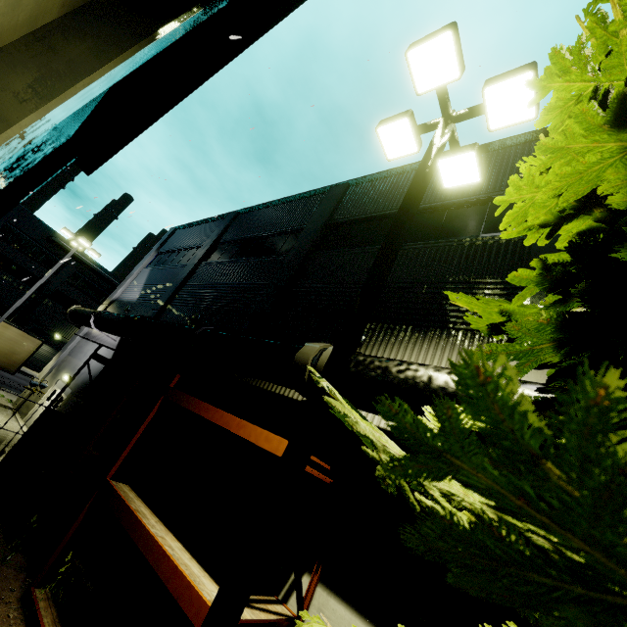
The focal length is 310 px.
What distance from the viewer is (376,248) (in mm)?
10039

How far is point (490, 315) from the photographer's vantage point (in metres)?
2.29

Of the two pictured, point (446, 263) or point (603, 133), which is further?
point (446, 263)

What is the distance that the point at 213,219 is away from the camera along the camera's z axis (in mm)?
20766

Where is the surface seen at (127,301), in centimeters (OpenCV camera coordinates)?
(-1164, -77, 1966)

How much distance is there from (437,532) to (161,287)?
19.9m

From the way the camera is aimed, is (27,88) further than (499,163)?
No

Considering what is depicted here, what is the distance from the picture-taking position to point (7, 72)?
9.13 feet

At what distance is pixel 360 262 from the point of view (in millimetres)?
10047

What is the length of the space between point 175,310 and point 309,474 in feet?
37.2

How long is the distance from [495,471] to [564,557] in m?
0.09

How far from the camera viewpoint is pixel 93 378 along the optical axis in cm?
1512

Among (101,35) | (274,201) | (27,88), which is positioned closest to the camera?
(27,88)

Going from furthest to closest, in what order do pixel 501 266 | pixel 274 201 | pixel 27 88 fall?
pixel 274 201
pixel 501 266
pixel 27 88

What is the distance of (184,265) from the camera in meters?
18.3

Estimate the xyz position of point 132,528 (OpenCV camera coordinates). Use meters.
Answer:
(-3.18, 3.79, 5.52)

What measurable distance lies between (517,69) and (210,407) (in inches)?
300

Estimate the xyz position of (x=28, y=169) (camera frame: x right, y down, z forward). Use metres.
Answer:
(-9.31, -4.70, 10.26)

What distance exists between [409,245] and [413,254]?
45 centimetres

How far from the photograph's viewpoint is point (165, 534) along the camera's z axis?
5.56m

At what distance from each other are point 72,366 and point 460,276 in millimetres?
20222

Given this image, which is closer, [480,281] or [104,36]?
[104,36]

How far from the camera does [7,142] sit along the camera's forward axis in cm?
289
